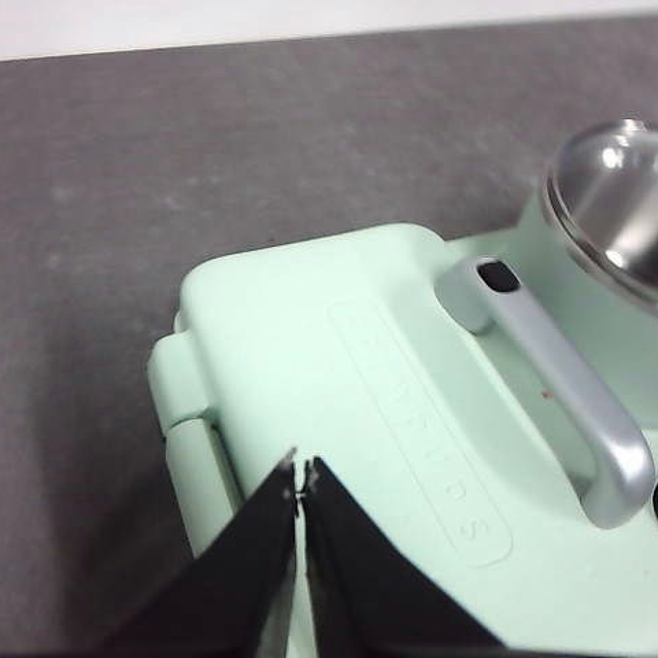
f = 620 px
fingertip distance (the lid) (cm) = 30.3
